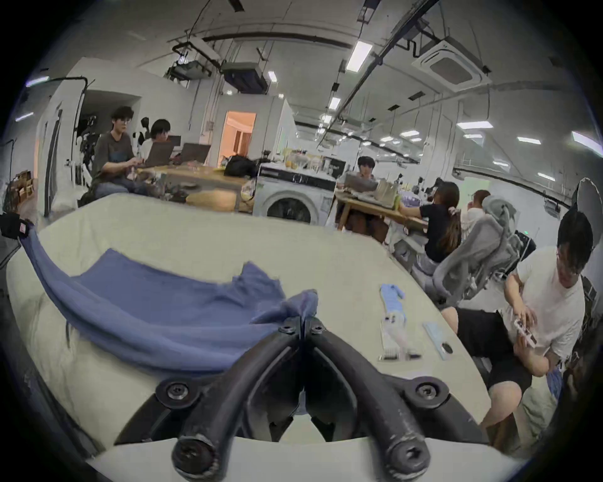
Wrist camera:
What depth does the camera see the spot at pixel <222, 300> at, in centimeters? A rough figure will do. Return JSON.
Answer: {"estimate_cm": 38}
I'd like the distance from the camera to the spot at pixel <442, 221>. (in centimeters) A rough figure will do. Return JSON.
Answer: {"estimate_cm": 101}
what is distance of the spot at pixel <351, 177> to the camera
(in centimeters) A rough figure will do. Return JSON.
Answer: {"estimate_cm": 155}
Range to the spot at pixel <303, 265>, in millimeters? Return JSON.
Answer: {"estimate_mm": 605}
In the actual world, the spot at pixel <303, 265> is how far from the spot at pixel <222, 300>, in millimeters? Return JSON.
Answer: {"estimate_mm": 300}
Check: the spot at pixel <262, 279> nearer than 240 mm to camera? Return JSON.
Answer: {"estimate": false}
